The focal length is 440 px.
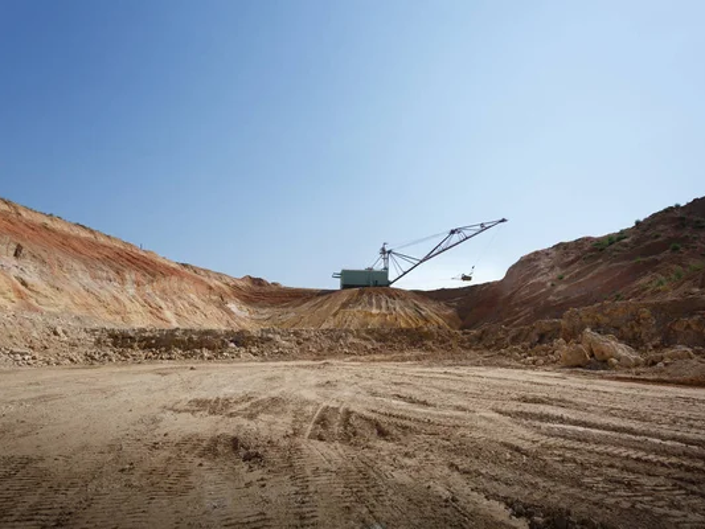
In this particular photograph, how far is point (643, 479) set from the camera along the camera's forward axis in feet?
14.0

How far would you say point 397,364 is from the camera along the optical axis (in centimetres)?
1980

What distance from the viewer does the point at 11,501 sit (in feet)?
13.7

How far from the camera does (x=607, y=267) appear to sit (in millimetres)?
33168

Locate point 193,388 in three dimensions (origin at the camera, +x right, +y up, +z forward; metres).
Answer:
(-4.22, -3.31, 11.86)

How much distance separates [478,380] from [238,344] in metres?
16.2

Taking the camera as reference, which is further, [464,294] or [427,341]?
[464,294]

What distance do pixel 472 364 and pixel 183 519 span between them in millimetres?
16148

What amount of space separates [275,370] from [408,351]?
1228 centimetres

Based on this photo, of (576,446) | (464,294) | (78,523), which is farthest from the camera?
(464,294)

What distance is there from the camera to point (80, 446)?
6.08 meters

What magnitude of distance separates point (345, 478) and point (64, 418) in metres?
6.04

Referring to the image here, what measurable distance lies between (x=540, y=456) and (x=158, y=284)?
39089 mm

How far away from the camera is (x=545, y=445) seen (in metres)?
5.54

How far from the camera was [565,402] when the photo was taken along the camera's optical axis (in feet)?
26.8

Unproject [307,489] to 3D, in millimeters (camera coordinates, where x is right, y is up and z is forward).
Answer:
(-438, -2223, 4330)

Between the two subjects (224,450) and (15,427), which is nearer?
(224,450)

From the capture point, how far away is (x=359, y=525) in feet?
11.7

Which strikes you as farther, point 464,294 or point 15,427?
point 464,294

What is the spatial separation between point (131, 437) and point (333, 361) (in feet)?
50.0

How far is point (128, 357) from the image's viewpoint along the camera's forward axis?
21.1 m

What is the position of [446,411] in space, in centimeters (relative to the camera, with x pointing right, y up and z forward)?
(171, -268, 788)

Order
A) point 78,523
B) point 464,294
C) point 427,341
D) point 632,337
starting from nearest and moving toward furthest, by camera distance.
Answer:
point 78,523 < point 632,337 < point 427,341 < point 464,294
